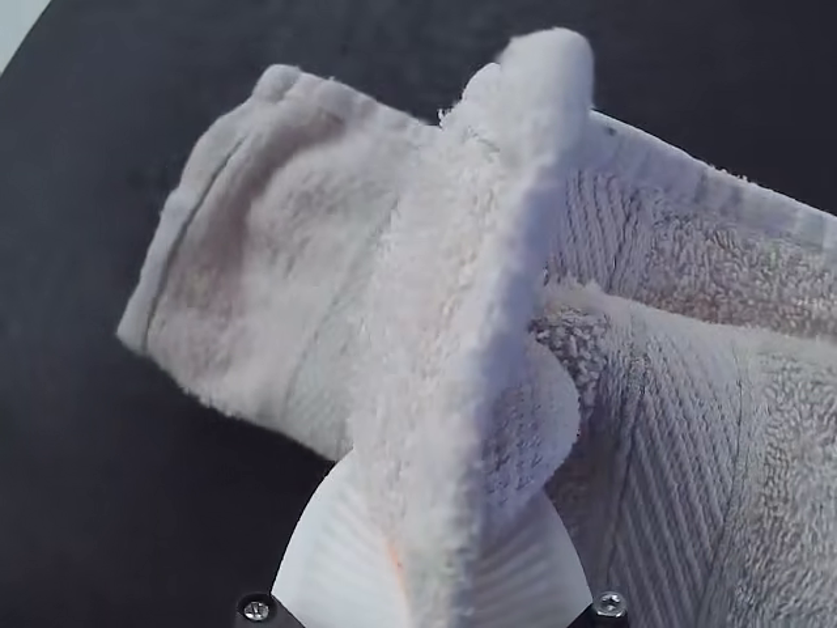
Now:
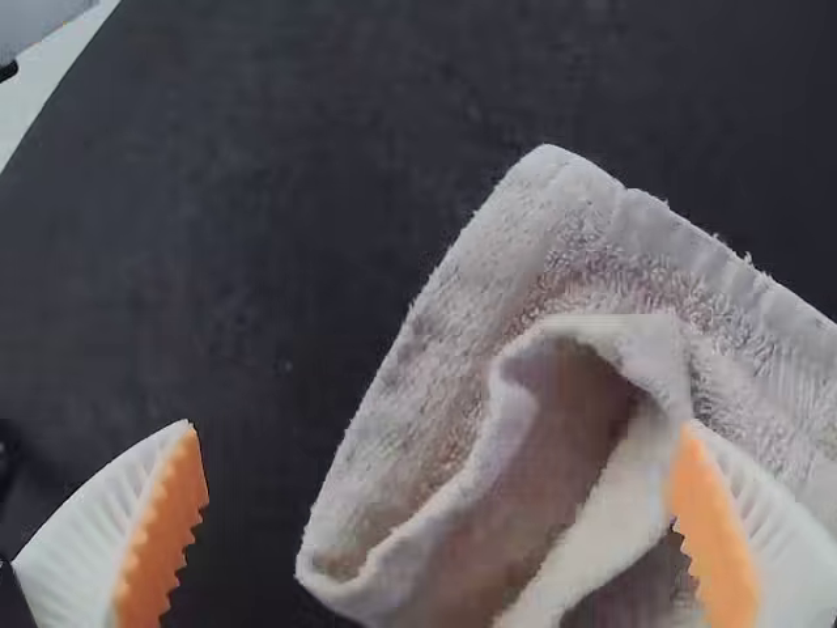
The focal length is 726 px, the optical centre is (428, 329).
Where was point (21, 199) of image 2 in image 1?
out of view
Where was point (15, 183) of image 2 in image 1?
out of view
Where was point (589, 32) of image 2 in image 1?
out of view
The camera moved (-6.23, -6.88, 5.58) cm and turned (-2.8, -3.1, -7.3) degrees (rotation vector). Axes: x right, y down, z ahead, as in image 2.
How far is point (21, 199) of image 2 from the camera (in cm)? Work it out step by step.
Same point in image 1: out of view, so can't triangulate
Depth by eye ≈ 31.7 cm
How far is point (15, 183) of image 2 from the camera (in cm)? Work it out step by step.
Same point in image 1: out of view, so can't triangulate
Depth by eye ≈ 32.5 cm
